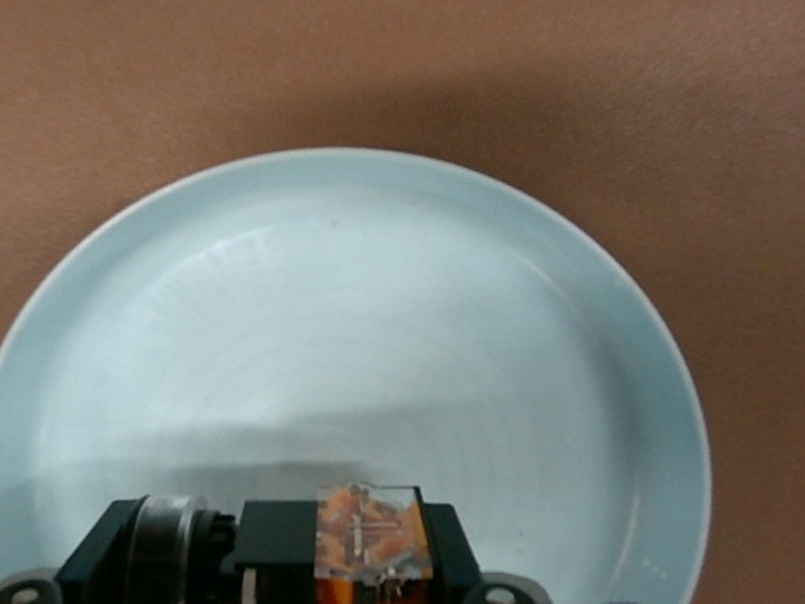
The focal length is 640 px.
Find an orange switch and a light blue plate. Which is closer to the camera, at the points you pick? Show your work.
Orange switch: pixel (349, 576), depth ≈ 12.1 cm
Light blue plate: pixel (333, 320), depth ≈ 16.4 cm
Comparison: 12.1 < 16.4
Closer to the camera: orange switch
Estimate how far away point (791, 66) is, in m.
0.154
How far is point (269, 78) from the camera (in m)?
0.157
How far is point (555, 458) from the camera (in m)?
0.170
